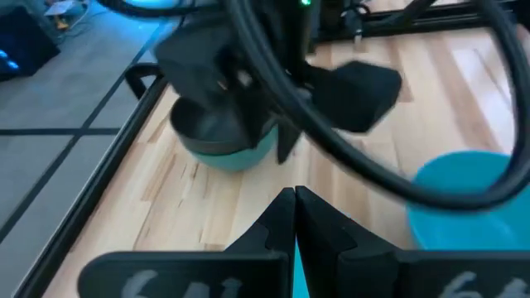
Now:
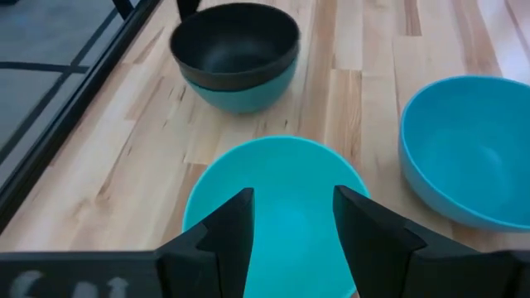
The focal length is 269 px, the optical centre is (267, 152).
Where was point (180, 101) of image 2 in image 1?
[193, 178]
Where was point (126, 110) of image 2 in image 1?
[143, 190]
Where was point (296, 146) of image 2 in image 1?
hidden
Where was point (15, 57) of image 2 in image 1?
[31, 124]
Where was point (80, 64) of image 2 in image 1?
[90, 126]
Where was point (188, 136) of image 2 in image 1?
[203, 214]
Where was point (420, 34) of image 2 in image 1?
[412, 99]
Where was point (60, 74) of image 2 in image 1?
[72, 136]
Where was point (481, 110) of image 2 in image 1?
[480, 178]
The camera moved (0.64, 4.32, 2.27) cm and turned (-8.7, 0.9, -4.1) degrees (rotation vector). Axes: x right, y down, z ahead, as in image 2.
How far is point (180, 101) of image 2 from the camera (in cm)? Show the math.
Same point in image 1: (193, 178)
Lens distortion: small
Without the rotation = (193, 178) rotated by (8.7, -0.9, 4.1) degrees = (188, 132)
Disparity in y = 132 - 101 = 31 px
Pixels from centre = 132 - 152 = -20 px
Depth = (focal length * move down - pixels from centre * move ahead) / disparity = (269 * 4.32 - (-20) * 2.27) / 31 = (1162.08 - (-45.4)) / 31 = 1207.48 / 31 = 39.0 cm
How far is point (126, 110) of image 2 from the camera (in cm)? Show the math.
Same point in image 1: (143, 190)
Lens distortion: small
Without the rotation = (143, 190) rotated by (8.7, -0.9, 4.1) degrees = (138, 140)
Disparity in y = 140 - 110 = 30 px
Pixels from centre = 140 - 152 = -12 px
Depth = (focal length * move down - pixels from centre * move ahead) / disparity = (269 * 4.32 - (-12) * 2.27) / 30 = (1162.08 - (-27.24)) / 30 = 1189.32 / 30 = 39.6 cm
